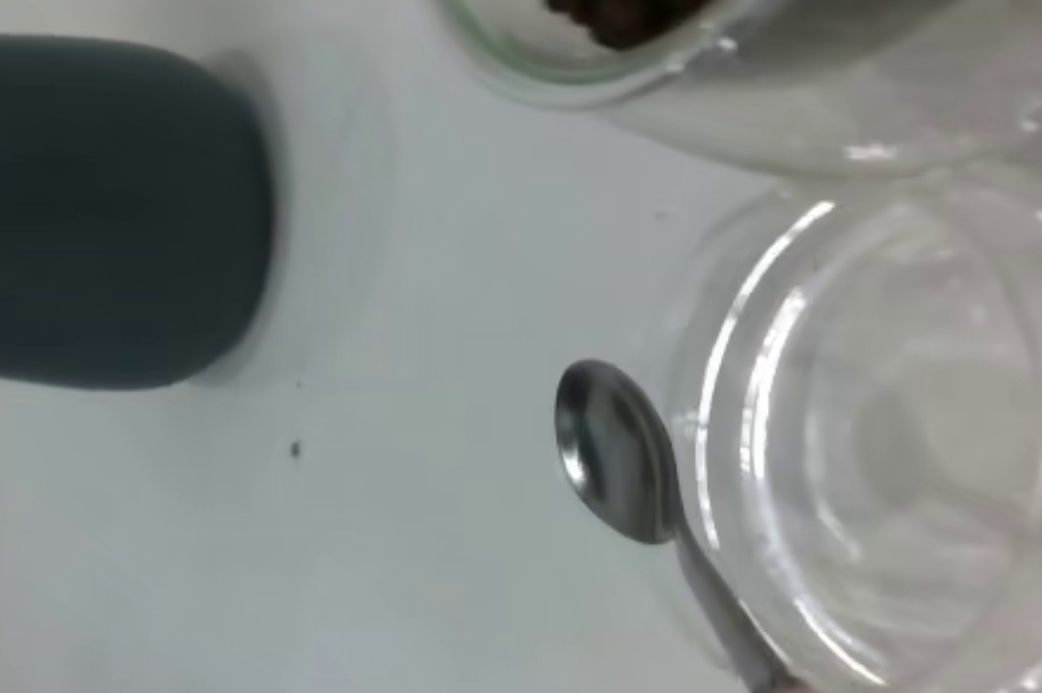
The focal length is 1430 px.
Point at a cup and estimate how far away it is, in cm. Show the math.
Position in the image: (69, 189)
Edge pixels: (52, 384), (86, 41)
Size in the image = √((86 − 52)² + (384 − 41)²) = 345 px
Actual size ≈ 8.9 cm
Depth = focal length × actual size / size in the image = 1430 × 8.9 / 345 = 36.9 cm
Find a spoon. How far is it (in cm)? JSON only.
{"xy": [609, 425], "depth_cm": 20.9}
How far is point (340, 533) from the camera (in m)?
0.36
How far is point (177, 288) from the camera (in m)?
0.37
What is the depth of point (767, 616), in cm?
24.4
